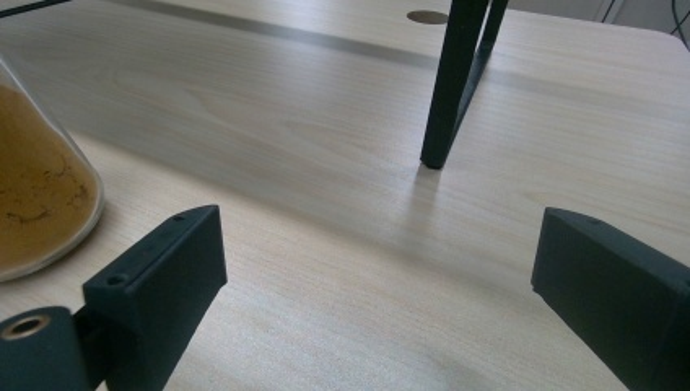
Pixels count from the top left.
Q1. distance from camera to the orange-powder jar located at column 38, row 202, in centimeters? Just the number.
A1. 11

Q2. Any idea how far the orange-powder jar located at column 38, row 202 is from the spot at column 383, row 357, in centimeters? Just the number.
A2. 12

Q3. what is distance of the spot at column 472, row 140 to the camera
(in centimeters) Just the number.
A3. 19

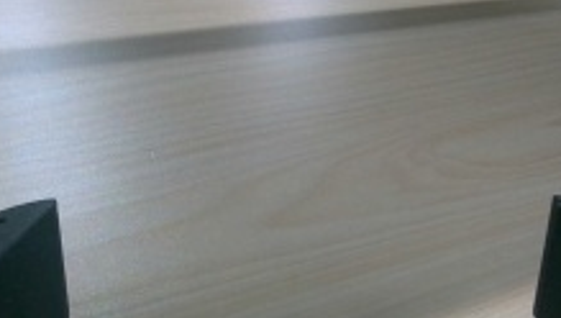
Q4. distance from camera to the spot at column 452, row 47, in centimeters? Just the number.
A4. 43

Q5. Any idea how far the spot at column 290, row 24 is from the spot at column 67, row 62, in centimeters? Just the number.
A5. 17

Q6. what is distance of the spot at column 457, row 162 to the camera
(in centimeters) Just the number.
A6. 29

